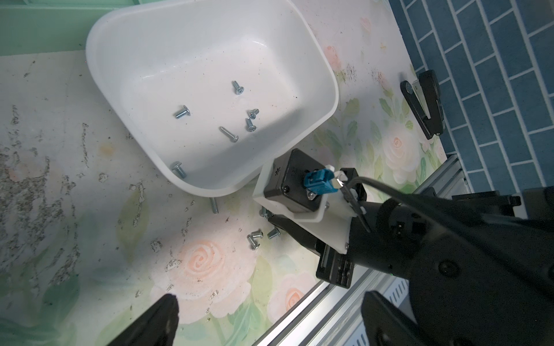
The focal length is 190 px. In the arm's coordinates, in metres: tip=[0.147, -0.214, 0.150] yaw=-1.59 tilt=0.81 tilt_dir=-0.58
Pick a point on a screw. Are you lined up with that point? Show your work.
Screw: pixel (233, 137)
Where the gripper would land if lowered straight down: (210, 254)
Gap right in the picture: about 0.020 m
Gap up in the picture: about 0.131 m
Picture right, in the arm's axes = (cos(yaw), sin(yaw)) = (cos(-1.59), sin(-1.59)) = (-0.019, -1.000)
Picture up, in the arm's axes = (-sin(yaw), cos(yaw)) = (1.000, -0.019)
Move = gap right * picture right + gap up * picture up = 0.020 * (-0.019, -1.000) + 0.131 * (1.000, -0.019) = (0.131, -0.022) m
Goal = tip + move = (0.147, -0.214) + (0.131, -0.022) = (0.278, -0.236) m
Length of the move = sqrt(0.131^2 + (-0.022)^2) = 0.133 m
Lined up (within 0.02 m)? 0.133 >= 0.02, so no
